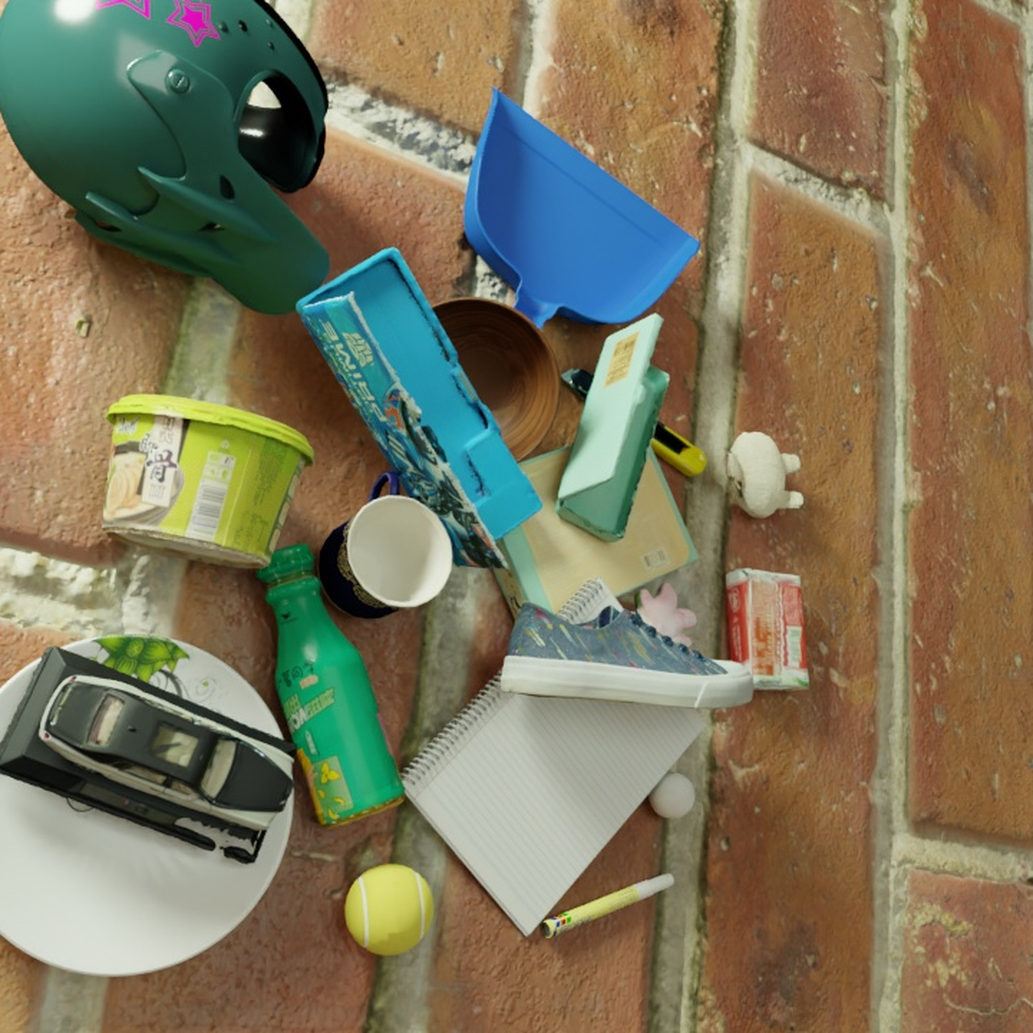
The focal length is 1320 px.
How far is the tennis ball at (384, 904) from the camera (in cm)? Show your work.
Edge pixels: (389, 863), (389, 956)
Physical size: about 6.9 cm
Size in the image = 956 - 863 = 93 px
Distance = focal length * physical size / size in the image = 1320 * 6.9 / 93 = 97.9 cm
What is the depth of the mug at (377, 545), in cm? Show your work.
Edge pixels: (337, 607), (433, 512)
Physical size: about 10.6 cm
Size in the image = sqrt((433 - 337)^2 + (607 - 512)^2) = 135 px
Distance = focal length * physical size / size in the image = 1320 * 10.6 / 135 = 103.6 cm
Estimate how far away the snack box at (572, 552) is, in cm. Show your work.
Edge pixels: (499, 542), (693, 543)
Physical size: about 17.2 cm
Size in the image = sqrt((693 - 499)^2 + (543 - 542)^2) = 194 px
Distance = focal length * physical size / size in the image = 1320 * 17.2 / 194 = 117.0 cm
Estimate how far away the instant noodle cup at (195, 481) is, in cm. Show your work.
Edge pixels: (106, 410), (312, 462)
Physical size: about 15.2 cm
Size in the image = sqrt((312 - 106)^2 + (462 - 410)^2) = 212 px
Distance = focal length * physical size / size in the image = 1320 * 15.2 / 212 = 94.6 cm
